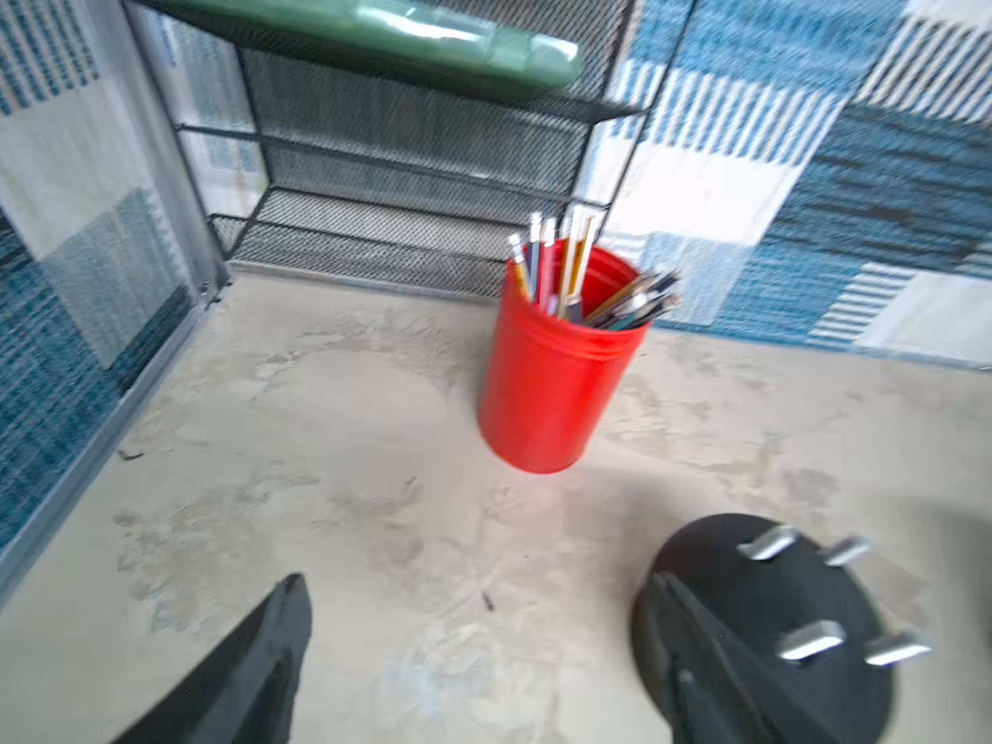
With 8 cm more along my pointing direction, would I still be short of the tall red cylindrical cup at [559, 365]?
Yes.
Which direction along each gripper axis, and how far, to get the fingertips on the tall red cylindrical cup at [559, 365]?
It's 5.0 cm to the right, 3.9 cm down and 18.3 cm forward in the gripper's frame.
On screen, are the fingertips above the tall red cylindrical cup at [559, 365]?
No.
